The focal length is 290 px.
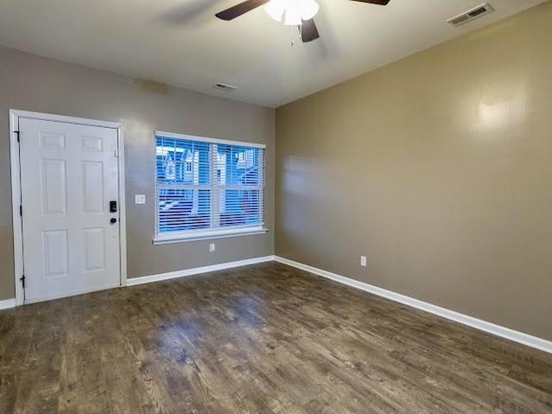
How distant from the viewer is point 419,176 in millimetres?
3197

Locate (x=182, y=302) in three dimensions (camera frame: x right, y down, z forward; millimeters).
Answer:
(-1064, 1094, 3359)

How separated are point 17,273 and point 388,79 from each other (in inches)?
185

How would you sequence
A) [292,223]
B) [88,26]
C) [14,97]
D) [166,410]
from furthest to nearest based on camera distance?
[292,223] > [14,97] > [88,26] > [166,410]

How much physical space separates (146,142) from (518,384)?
444 cm

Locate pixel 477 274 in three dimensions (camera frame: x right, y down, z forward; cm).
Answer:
(190, 64, 277)

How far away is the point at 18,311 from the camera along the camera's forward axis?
3.08 m

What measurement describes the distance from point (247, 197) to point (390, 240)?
2488 mm

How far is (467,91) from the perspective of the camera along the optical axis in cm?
278

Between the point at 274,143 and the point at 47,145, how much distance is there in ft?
10.5

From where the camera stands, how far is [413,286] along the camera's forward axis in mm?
3279

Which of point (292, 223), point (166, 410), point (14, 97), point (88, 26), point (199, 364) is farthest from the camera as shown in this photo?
point (292, 223)

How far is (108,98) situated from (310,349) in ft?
12.1

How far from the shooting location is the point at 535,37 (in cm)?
238

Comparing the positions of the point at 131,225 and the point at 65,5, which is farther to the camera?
the point at 131,225

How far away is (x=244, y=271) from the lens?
4618 millimetres

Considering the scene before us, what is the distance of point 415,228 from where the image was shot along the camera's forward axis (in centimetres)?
325

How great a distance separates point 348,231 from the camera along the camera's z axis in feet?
13.1

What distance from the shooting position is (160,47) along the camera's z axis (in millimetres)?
3063

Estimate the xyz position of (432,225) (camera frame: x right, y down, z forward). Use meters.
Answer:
(1.65, 0.19, 3.10)

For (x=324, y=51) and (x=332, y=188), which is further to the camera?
(x=332, y=188)

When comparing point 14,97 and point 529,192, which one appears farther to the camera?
point 14,97

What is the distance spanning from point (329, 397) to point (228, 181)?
355cm
